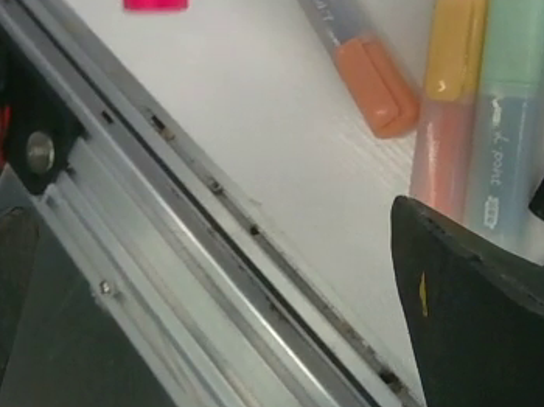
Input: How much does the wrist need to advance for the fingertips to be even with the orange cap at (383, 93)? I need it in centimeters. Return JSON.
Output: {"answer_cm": 10.7}
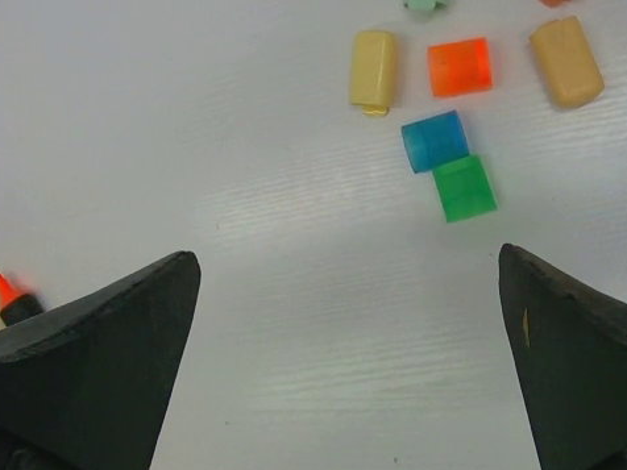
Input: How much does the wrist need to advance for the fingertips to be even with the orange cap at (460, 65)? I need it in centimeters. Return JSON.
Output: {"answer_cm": 14.0}
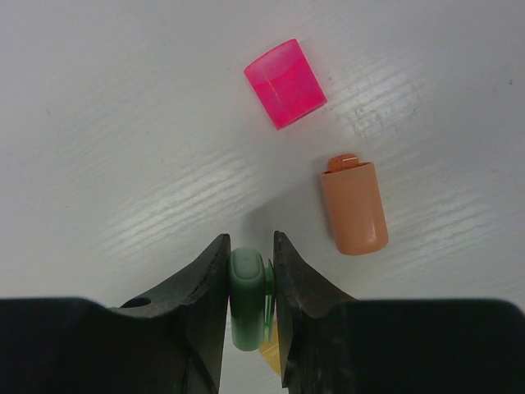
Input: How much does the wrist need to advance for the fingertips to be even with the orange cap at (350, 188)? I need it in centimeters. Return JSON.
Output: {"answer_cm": 1.4}
